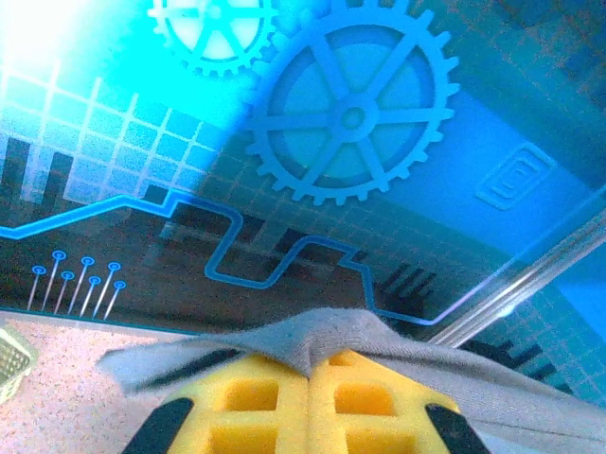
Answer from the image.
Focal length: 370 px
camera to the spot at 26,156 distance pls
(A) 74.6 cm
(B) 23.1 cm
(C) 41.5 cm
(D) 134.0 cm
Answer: (C) 41.5 cm
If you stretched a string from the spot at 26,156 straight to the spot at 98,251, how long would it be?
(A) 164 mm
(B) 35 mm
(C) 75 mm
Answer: (A) 164 mm
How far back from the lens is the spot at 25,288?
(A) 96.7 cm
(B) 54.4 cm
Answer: (B) 54.4 cm
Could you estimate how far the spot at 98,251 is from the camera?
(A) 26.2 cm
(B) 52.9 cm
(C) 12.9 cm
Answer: (B) 52.9 cm
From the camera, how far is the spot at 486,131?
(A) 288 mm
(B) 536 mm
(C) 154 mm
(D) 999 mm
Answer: (B) 536 mm
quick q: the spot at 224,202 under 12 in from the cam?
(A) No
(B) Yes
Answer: (A) No
